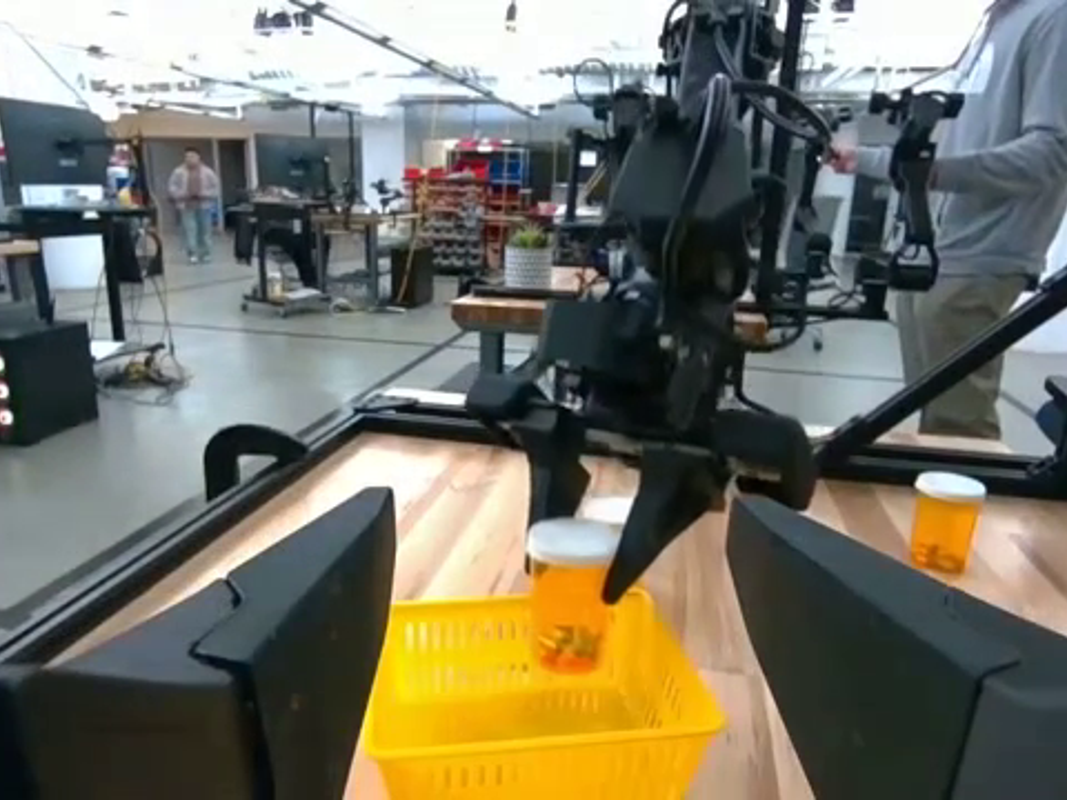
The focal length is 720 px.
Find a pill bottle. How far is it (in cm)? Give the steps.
Pixel: (570, 598)
Opposite edges: (553, 668), (576, 519)
Size in pixels = √((576 − 553)² + (668 − 519)²) = 151 px
True size ≈ 7.5 cm
Distance from the camera = focal length × true size ÷ size in pixels = 720 × 7.5 ÷ 151 = 35.8 cm
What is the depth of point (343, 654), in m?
0.083
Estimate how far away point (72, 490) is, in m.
2.703
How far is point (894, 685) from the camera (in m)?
0.069
